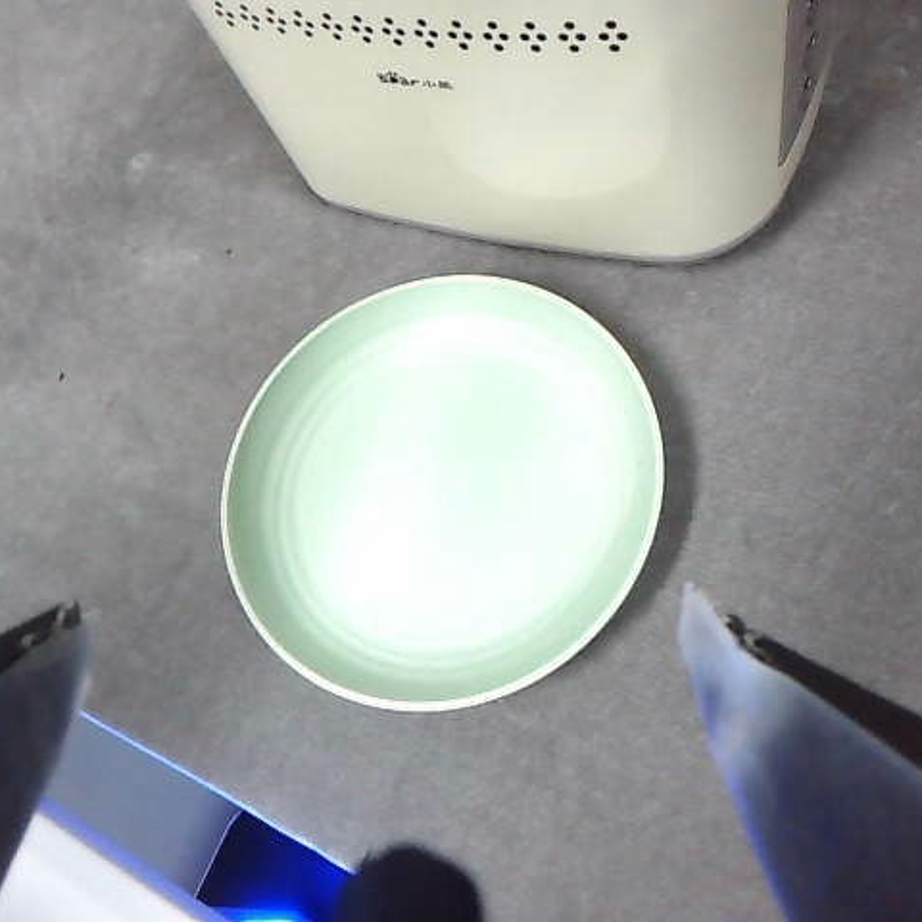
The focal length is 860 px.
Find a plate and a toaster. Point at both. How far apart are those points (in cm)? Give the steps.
Plate: pixel (436, 483), depth ≈ 39.8 cm
Toaster: pixel (533, 116), depth ≈ 32.3 cm
Difference in the image plane ≈ 14.2 cm
Depth difference = 39.8 - 32.3 = 7.5 cm
Straight-line distance = √(difference in the image plane² + depth difference²) = √(14.2² + 7.5²) = 16.1 cm
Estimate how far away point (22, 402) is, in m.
0.508
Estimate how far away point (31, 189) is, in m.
0.577
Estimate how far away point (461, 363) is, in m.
0.415
